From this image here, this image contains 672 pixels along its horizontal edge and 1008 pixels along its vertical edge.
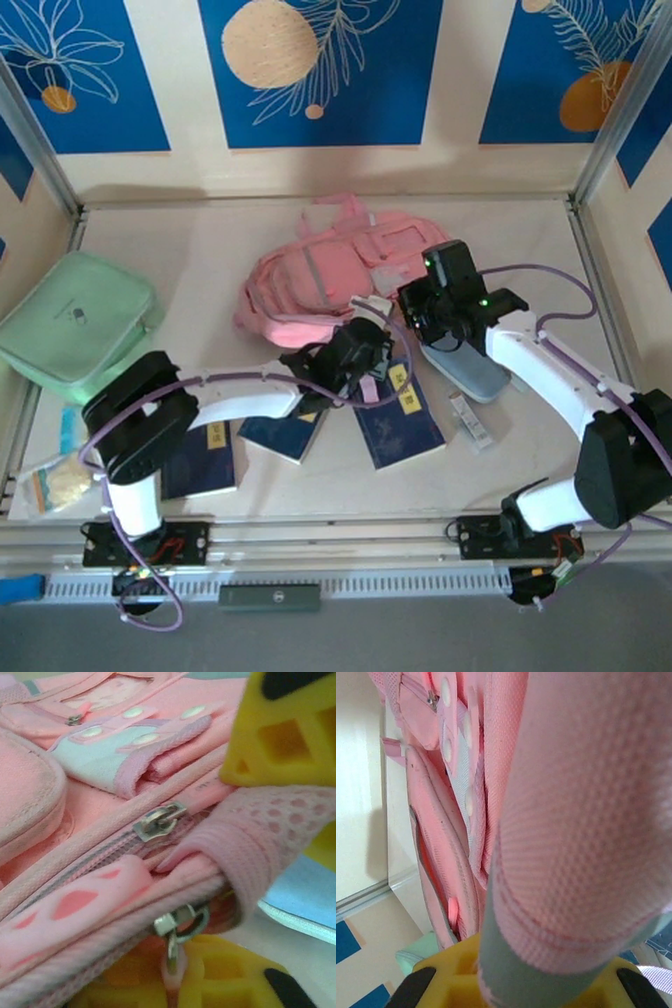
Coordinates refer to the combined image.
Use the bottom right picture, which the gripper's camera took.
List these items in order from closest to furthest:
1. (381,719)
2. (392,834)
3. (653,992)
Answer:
(653,992), (381,719), (392,834)

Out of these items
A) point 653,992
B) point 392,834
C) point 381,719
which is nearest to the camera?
point 653,992

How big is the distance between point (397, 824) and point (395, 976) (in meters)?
0.42

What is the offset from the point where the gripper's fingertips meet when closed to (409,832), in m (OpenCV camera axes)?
(-0.191, -0.048, 0.452)

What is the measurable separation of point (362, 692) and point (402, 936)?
61.7 centimetres

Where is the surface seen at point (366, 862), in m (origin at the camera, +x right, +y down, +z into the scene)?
(-0.349, 0.058, 0.722)

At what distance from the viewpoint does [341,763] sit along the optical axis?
48.0cm

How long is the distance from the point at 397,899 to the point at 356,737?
1.733 feet

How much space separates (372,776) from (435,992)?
560 mm

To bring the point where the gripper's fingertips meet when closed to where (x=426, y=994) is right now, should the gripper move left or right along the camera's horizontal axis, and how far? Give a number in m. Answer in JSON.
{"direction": "left", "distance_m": 0.023}

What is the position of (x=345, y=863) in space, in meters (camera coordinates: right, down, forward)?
(-0.374, 0.056, 0.673)

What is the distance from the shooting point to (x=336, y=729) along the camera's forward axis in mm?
435

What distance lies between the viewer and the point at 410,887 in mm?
673

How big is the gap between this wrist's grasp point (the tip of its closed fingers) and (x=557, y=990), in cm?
4.0

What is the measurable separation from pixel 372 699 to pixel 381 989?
0.65m

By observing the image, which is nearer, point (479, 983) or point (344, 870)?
point (479, 983)

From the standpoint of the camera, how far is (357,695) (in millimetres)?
417

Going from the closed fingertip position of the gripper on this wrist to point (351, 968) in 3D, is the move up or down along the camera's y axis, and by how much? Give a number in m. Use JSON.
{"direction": "down", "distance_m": 0.287}

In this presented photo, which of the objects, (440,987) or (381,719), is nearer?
(440,987)

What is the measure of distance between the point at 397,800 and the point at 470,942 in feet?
1.63

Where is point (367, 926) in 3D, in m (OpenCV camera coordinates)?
(-0.374, 0.238, 0.780)

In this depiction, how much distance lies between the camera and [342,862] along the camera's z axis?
0.66m

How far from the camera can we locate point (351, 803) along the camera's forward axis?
1.824ft

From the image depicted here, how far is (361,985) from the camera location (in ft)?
2.27

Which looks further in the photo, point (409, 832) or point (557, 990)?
point (409, 832)

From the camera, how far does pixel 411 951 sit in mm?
581

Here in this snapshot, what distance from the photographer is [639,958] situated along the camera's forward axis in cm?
23.0
